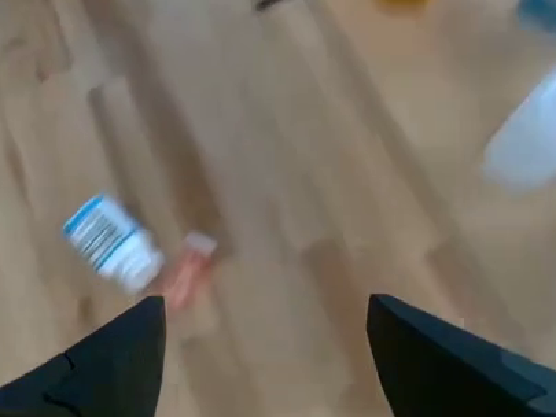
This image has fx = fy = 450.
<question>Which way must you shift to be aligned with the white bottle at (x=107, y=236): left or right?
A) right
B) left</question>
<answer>B</answer>
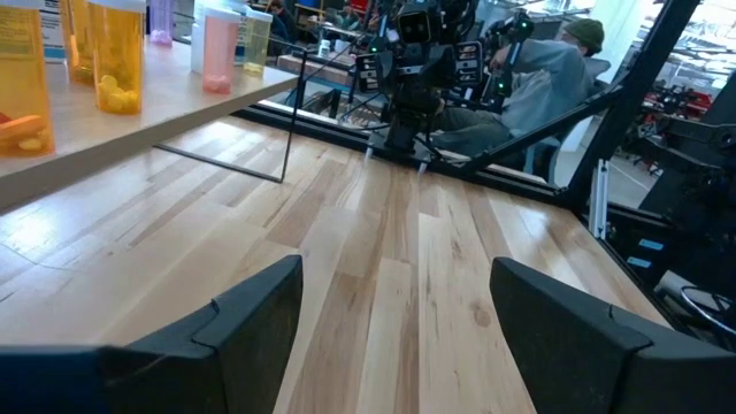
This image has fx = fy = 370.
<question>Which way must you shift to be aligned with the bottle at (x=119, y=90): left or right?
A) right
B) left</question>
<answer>B</answer>
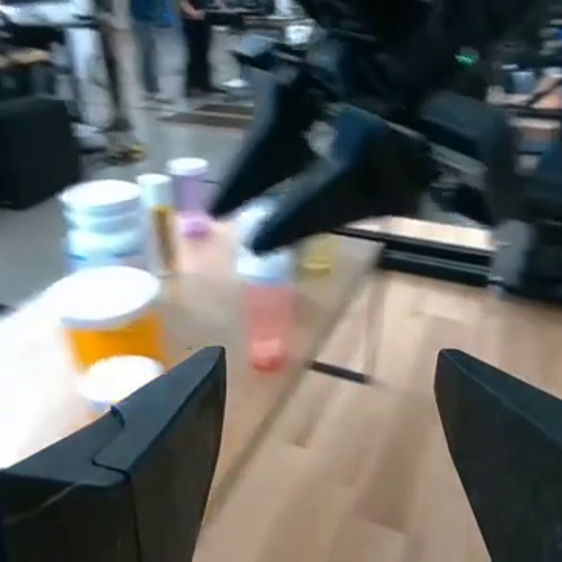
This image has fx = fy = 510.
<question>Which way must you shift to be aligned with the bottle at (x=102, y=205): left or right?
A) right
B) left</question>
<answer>B</answer>
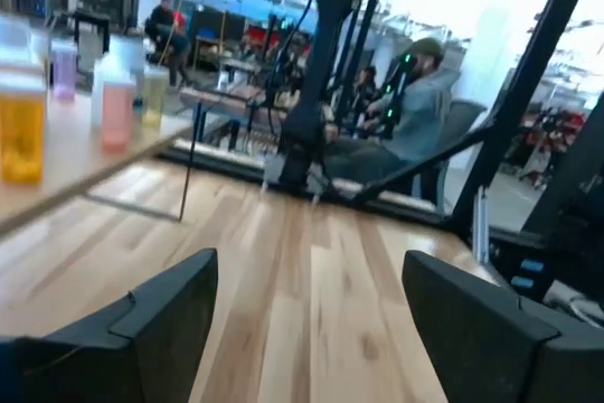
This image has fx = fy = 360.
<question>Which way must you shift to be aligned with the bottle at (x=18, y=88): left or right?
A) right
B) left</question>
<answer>B</answer>
